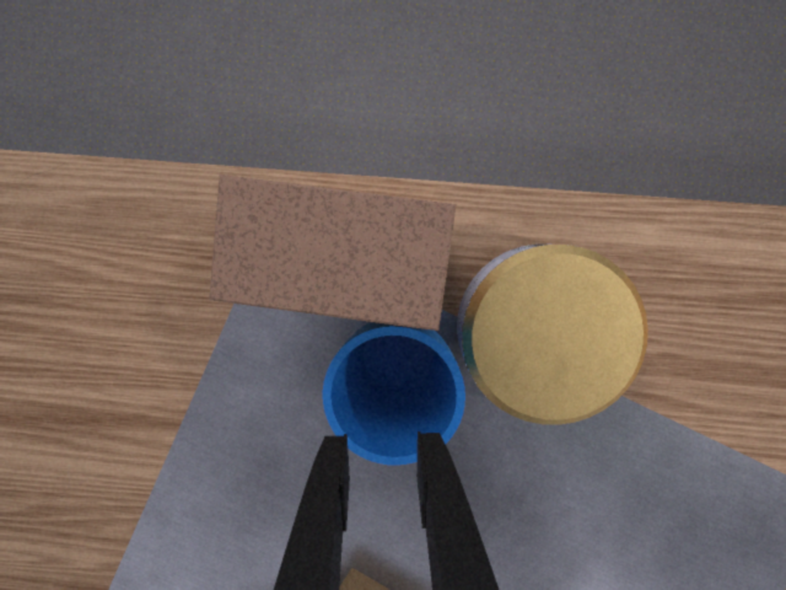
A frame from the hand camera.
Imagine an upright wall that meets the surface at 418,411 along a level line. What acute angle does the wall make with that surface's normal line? Approx. 84°.
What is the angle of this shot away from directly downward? Approx. 7°.
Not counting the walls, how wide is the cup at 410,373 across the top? Approx. 1.9 inches.
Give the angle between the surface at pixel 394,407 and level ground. Approx. 83°.
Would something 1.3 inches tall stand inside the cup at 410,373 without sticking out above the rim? Yes.
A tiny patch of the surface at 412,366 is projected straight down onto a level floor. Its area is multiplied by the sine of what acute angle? Approx. 90°.
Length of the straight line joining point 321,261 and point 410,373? Approx. 4.6 inches.
